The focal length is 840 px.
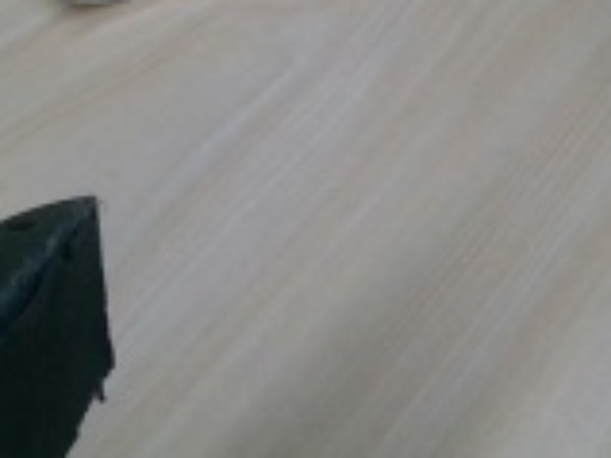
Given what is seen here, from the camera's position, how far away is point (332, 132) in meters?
0.228

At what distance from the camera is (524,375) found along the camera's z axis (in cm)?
20.1

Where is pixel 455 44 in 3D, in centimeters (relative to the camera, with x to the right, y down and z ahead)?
(4.5, -5.6, 24.9)

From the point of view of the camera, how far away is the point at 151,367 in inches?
7.56

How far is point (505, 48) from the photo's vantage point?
25.0 cm

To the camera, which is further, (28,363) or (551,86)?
(551,86)

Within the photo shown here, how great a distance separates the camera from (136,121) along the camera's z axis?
223mm

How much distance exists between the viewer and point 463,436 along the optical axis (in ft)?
0.630

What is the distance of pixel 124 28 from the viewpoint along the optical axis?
23.8 centimetres

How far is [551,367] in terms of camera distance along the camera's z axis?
0.663ft

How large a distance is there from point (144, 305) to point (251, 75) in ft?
0.245

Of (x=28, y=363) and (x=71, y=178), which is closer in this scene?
(x=28, y=363)

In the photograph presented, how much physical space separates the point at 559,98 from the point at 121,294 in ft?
0.451

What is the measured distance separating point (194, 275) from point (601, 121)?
12.7 centimetres

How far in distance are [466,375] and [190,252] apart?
7.3 centimetres

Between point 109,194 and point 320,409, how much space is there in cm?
7.5

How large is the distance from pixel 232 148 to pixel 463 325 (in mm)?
76

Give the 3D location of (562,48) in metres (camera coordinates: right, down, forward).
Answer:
(0.080, -0.056, 0.253)

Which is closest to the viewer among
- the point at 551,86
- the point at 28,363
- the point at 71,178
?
the point at 28,363

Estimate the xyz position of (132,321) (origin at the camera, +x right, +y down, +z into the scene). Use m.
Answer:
(-0.040, 0.021, 0.197)

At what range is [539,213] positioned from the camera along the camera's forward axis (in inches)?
8.79

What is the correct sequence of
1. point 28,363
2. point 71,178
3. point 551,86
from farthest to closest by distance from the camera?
point 551,86 > point 71,178 > point 28,363
